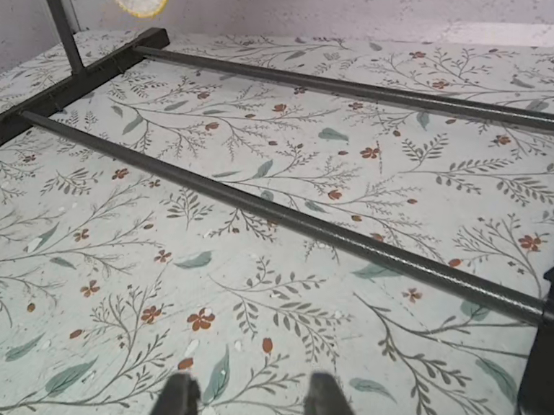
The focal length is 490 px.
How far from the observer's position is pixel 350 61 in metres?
0.573

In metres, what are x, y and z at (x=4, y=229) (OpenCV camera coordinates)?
(-0.244, 0.016, 0.426)

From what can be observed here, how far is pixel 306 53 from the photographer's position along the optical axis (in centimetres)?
61.2

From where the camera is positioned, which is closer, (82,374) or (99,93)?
(82,374)

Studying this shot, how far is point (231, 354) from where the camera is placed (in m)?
0.304

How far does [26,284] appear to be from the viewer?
0.370m

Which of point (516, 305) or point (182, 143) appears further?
point (182, 143)

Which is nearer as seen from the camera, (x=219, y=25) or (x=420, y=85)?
(x=420, y=85)

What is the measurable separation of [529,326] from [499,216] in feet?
0.283

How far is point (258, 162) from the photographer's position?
17.69 inches

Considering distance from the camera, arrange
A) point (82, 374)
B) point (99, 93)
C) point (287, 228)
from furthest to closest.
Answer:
point (99, 93)
point (287, 228)
point (82, 374)

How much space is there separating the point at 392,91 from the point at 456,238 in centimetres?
19.1

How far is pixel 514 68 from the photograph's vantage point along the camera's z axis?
1.661ft

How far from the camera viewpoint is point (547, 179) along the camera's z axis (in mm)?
377

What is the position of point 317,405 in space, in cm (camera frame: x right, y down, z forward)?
(0.7, 3.1, 9.2)

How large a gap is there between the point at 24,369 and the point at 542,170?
390 millimetres

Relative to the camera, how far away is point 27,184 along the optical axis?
476mm

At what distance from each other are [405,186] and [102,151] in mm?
297

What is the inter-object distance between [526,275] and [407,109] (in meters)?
0.209

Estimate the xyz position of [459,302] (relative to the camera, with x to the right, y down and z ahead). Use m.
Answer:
(0.108, 0.050, 0.309)

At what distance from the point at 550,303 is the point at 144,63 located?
0.581 m

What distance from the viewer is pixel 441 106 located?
45.8cm

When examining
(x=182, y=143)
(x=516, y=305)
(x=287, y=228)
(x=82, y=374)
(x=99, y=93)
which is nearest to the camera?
(x=516, y=305)
